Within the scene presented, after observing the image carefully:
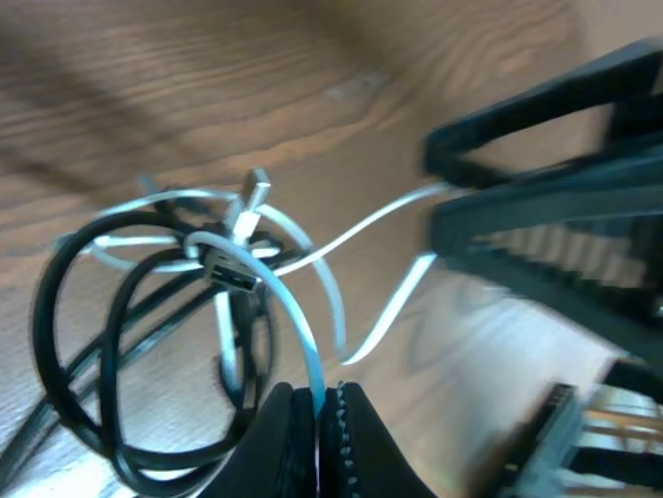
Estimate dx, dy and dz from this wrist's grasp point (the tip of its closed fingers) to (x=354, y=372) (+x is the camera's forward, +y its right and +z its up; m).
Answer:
(0.290, 0.023, -0.072)

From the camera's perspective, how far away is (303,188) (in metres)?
0.37

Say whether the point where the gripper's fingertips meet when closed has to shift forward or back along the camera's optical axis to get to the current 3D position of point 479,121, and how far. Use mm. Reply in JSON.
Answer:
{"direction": "forward", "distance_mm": 60}

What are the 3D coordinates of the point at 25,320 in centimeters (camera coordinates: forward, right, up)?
(24.5, -17.2, -4.0)

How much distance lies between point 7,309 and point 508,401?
494mm

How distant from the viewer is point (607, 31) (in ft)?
2.43

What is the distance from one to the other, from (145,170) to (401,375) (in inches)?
11.09

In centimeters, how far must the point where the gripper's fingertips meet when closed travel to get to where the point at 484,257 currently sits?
6.0

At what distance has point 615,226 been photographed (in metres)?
0.11

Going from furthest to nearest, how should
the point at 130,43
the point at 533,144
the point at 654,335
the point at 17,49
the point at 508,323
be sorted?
the point at 533,144, the point at 508,323, the point at 130,43, the point at 17,49, the point at 654,335

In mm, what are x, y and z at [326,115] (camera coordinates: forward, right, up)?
(387, -5, 115)

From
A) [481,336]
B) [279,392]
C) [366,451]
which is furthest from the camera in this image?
[481,336]

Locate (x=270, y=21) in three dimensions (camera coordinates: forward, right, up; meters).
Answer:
(0.359, -0.050, 0.183)

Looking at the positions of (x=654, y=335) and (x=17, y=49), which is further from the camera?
(x=17, y=49)

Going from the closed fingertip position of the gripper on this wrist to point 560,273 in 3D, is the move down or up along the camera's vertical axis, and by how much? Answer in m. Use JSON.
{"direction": "up", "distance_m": 0.027}

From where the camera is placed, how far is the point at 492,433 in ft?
1.63

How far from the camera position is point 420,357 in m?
0.44

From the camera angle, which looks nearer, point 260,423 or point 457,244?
point 260,423

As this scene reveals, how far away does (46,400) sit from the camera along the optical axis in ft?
0.81

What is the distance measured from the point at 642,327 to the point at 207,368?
261mm

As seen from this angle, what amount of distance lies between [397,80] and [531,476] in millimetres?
440

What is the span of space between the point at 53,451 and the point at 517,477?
1.450ft

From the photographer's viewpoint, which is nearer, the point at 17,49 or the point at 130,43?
the point at 17,49

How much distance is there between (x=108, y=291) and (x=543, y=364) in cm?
51.5

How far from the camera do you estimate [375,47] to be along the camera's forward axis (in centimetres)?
42.9

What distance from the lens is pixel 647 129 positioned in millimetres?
147

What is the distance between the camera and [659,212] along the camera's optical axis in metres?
0.10
